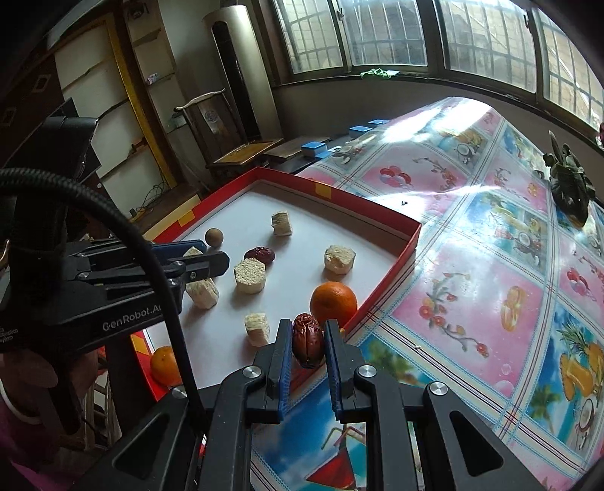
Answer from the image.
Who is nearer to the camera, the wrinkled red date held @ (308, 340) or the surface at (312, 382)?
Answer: The wrinkled red date held @ (308, 340) is nearer the lens.
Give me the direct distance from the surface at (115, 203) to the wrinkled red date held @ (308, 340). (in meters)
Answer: Roughly 2.168 m.
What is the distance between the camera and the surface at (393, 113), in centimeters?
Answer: 110.1 cm from the camera.
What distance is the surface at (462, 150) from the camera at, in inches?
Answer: The camera is 11.4 in from the surface at (462, 150).
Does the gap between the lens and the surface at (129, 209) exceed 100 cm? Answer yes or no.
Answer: Yes
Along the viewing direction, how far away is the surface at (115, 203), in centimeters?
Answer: 144.3 cm, roughly.
